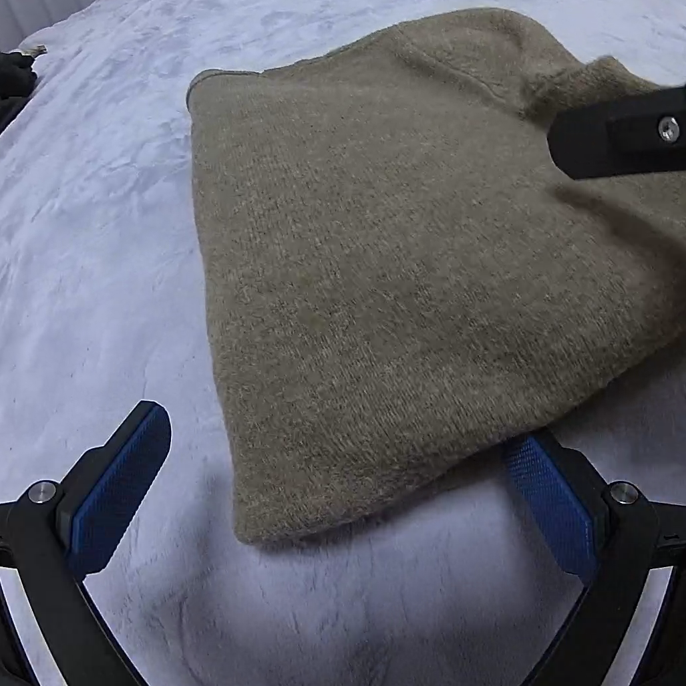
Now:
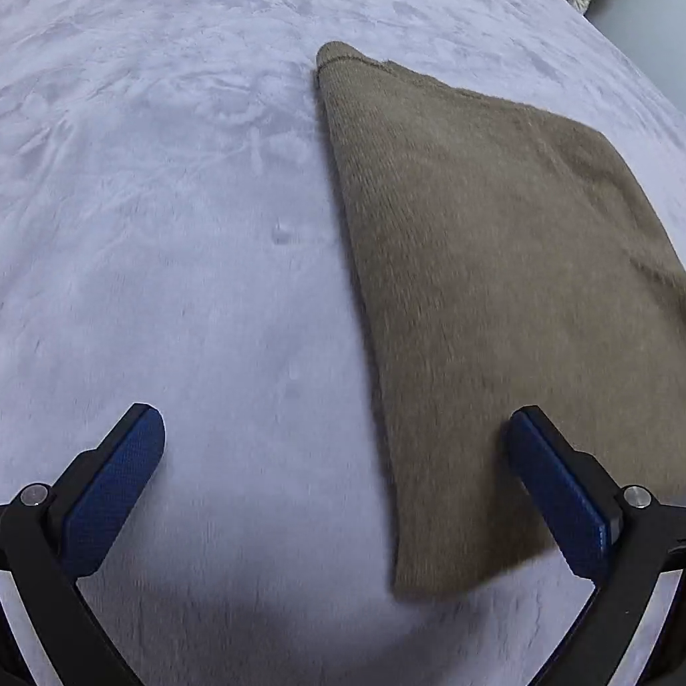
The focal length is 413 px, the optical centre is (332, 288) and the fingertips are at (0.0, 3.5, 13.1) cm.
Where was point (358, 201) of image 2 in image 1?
[203, 207]
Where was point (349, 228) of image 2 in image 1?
[200, 233]
